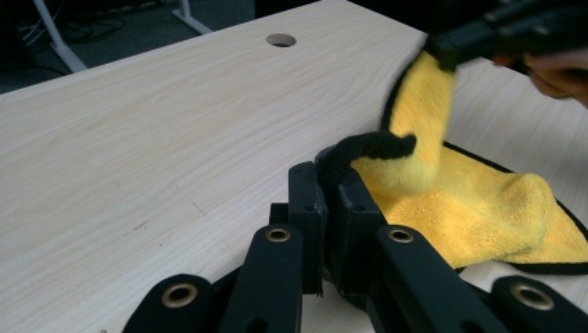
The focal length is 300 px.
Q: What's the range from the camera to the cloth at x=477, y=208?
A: About 27 cm.
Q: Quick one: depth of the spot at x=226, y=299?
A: About 6 cm.
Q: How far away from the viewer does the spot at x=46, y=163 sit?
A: About 28 cm.
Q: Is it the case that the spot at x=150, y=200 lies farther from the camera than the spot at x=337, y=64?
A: No.
